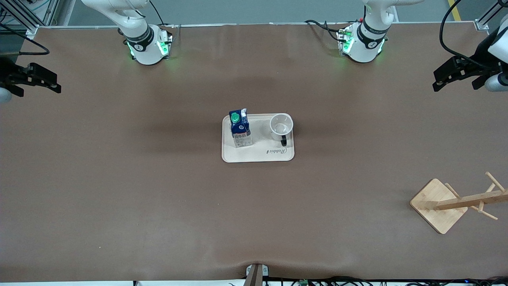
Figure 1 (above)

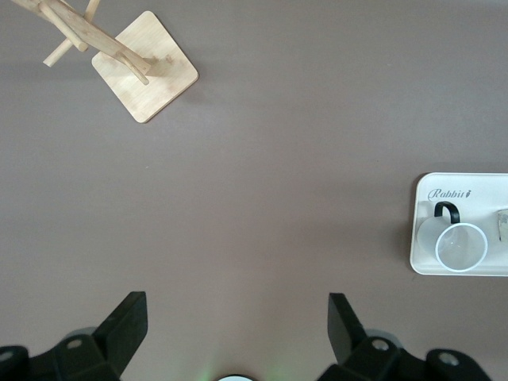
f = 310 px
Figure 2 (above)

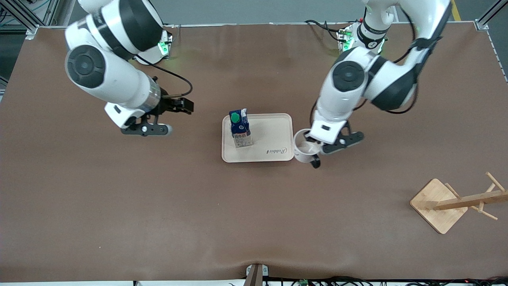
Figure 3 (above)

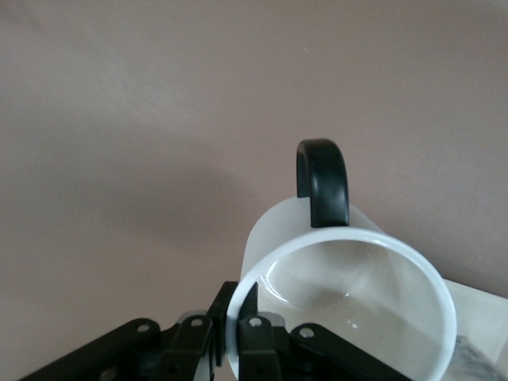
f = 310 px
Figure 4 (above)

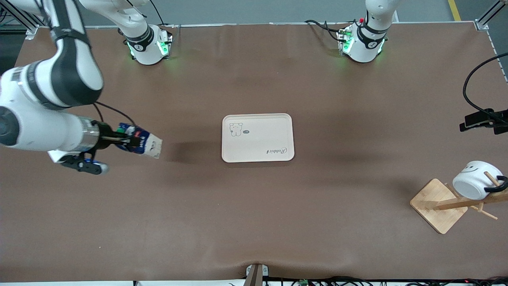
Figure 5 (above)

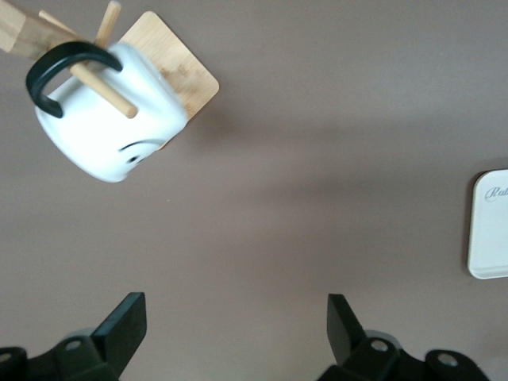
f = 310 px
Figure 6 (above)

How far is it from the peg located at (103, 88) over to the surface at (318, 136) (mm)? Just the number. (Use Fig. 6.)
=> 401
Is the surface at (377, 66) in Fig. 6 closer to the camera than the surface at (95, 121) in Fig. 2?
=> yes
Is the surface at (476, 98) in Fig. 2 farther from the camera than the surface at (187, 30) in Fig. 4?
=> yes
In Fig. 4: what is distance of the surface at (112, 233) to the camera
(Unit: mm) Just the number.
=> 403
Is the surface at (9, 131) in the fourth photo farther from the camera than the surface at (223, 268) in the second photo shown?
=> no
